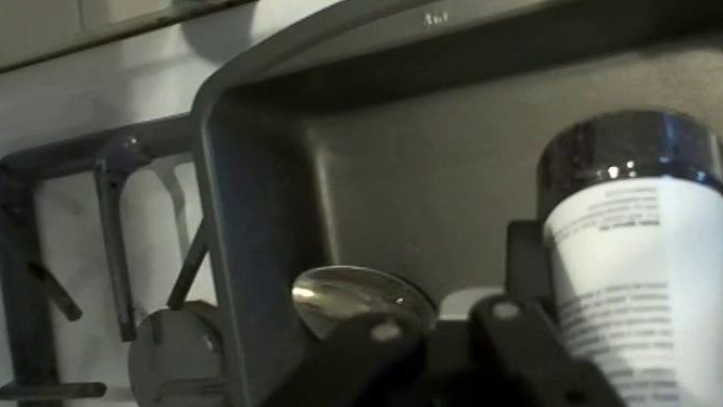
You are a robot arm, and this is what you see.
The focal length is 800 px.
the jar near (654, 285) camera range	14.0 centimetres
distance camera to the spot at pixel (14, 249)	47.9 centimetres
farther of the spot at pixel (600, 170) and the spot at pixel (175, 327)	The spot at pixel (175, 327)
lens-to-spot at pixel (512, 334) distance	11.6 centimetres
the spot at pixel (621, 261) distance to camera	14.5 centimetres
